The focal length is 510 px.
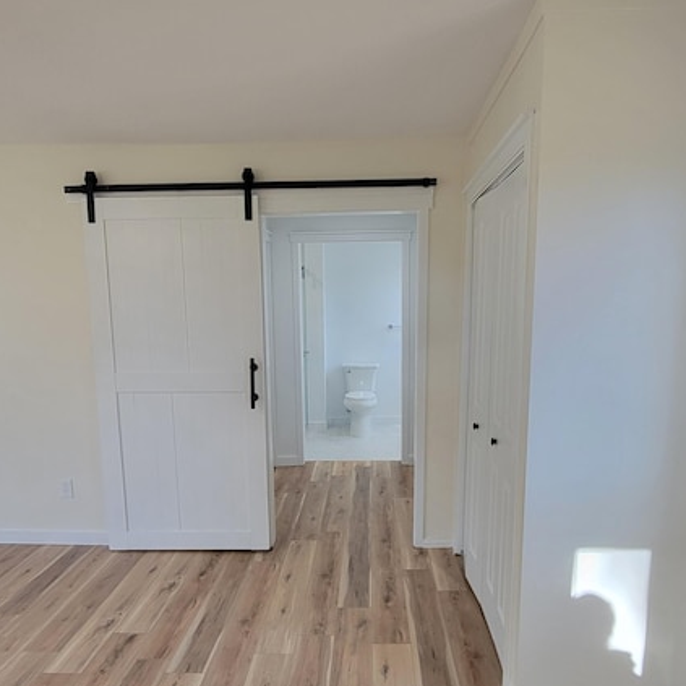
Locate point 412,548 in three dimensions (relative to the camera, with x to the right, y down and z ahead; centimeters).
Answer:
(42, 126, 298)

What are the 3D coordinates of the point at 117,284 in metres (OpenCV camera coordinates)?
(-1.25, -0.31, 2.95)

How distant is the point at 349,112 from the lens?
2508mm

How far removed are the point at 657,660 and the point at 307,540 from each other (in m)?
2.02

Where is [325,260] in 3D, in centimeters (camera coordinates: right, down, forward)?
(-21, -95, 631)

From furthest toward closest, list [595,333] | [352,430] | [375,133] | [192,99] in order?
[352,430]
[375,133]
[192,99]
[595,333]

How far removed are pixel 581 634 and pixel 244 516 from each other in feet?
6.41

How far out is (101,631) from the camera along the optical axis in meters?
2.22

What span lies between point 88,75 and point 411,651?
2.64 m

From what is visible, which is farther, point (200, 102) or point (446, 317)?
point (446, 317)

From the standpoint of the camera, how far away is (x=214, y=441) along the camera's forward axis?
117 inches

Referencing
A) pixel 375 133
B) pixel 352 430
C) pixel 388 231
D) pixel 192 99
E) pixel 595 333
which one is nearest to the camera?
pixel 595 333

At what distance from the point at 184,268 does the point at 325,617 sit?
197 cm

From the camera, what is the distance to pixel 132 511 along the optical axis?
301 cm

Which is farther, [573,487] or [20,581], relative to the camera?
[20,581]

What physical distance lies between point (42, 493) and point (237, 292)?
175cm

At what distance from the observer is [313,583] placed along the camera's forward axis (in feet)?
8.60

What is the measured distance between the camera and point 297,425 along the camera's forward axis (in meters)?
4.74

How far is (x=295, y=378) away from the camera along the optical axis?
15.2 ft

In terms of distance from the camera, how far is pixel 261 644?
2103 millimetres

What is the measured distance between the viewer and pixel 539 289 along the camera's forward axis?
1572 millimetres

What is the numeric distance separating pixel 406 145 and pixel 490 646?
2.49 meters

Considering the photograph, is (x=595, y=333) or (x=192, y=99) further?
(x=192, y=99)
